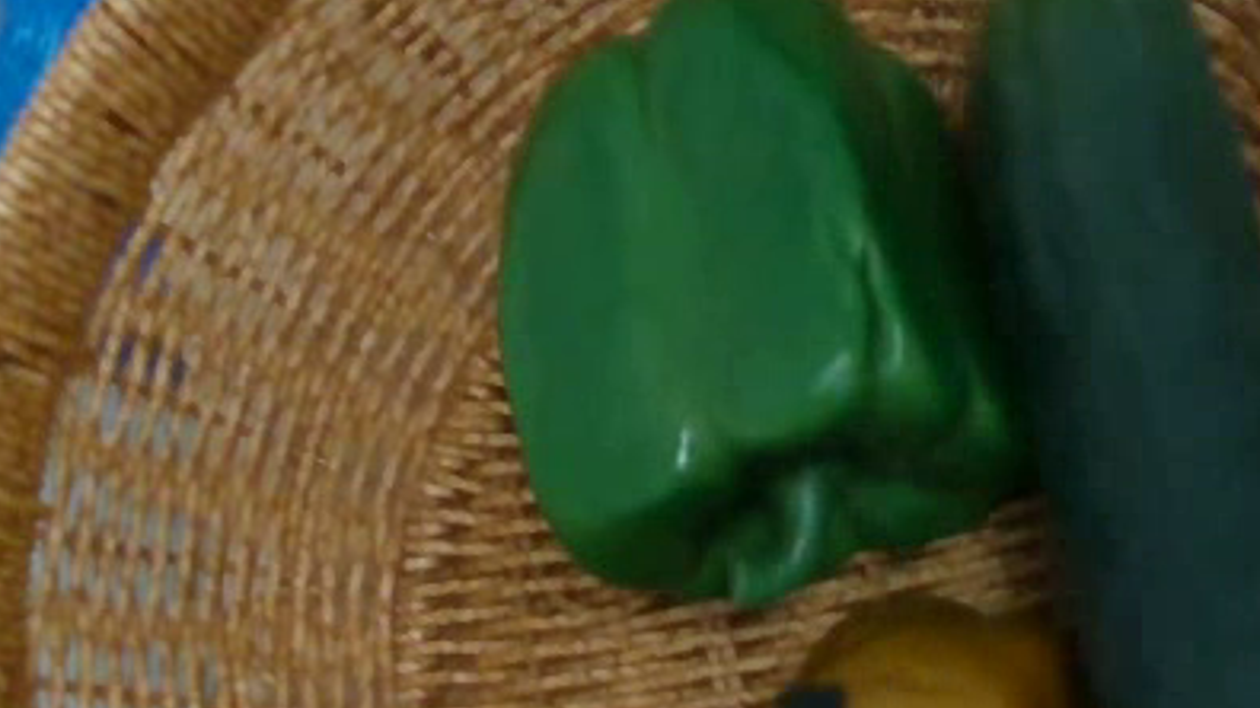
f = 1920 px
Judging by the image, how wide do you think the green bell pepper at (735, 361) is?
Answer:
Somewhere near 7.3 centimeters.
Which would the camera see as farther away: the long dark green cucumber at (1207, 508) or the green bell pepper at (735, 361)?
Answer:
Probably the green bell pepper.
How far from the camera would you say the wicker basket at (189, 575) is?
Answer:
The camera is 32.2 centimeters from the wicker basket at (189, 575).
